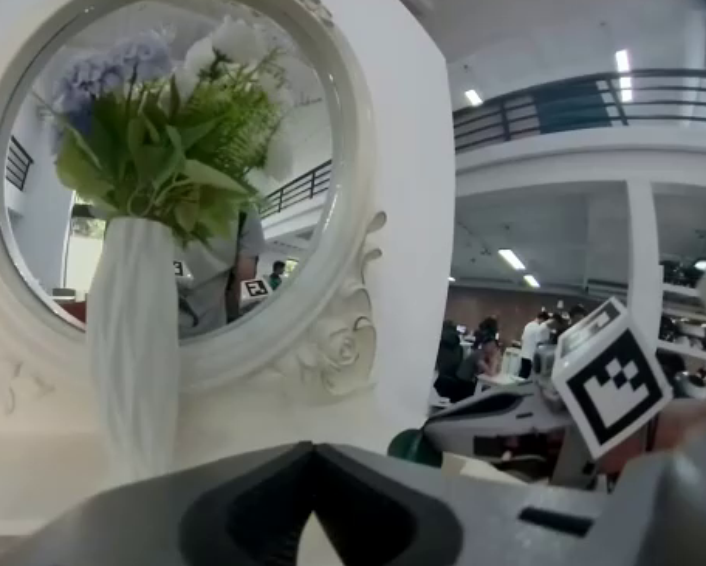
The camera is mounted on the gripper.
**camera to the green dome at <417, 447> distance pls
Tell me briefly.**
The camera sees the green dome at <417, 447> at a depth of 17.6 cm.

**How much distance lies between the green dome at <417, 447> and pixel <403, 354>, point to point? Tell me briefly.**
Pixel <403, 354> lies at a distance from the green dome at <417, 447> of about 33.3 cm.

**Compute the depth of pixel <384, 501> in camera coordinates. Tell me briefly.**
The estimated depth of pixel <384, 501> from the camera is 5.2 cm.

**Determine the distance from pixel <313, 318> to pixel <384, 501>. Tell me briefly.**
Pixel <313, 318> and pixel <384, 501> sit about 25.5 cm from each other.

